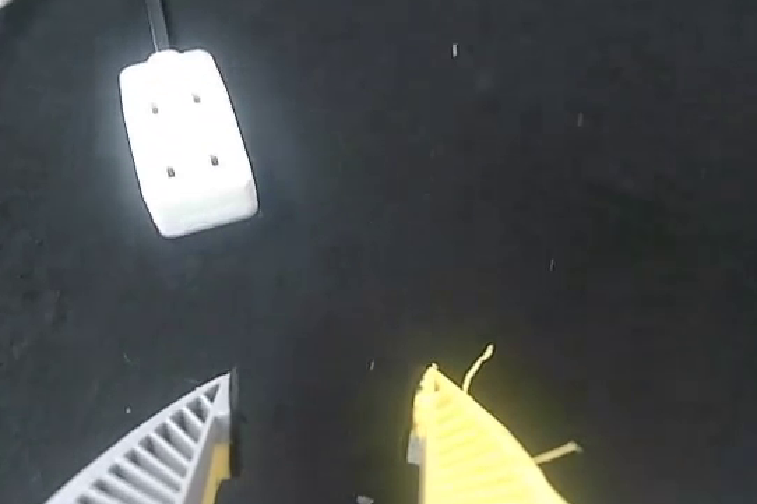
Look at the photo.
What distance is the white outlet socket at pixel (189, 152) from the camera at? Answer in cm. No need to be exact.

around 17 centimetres

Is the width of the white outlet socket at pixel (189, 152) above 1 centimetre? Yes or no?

yes

